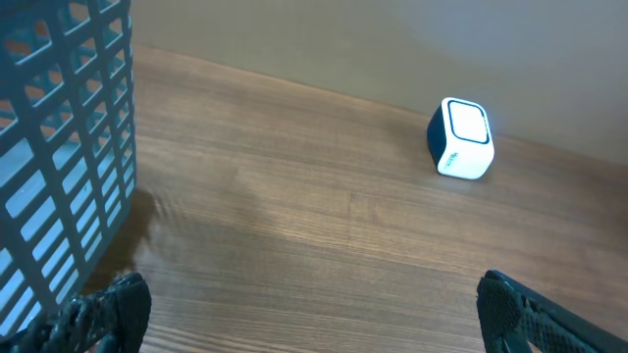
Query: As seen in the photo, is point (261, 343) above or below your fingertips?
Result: Point (261, 343) appears below the fingertips in the photo.
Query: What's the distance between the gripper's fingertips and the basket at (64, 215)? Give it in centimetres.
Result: 19.7 centimetres, roughly.
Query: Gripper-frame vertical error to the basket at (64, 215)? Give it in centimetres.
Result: Move the gripper 4.1 centimetres down.
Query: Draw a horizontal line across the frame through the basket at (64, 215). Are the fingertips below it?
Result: Yes.
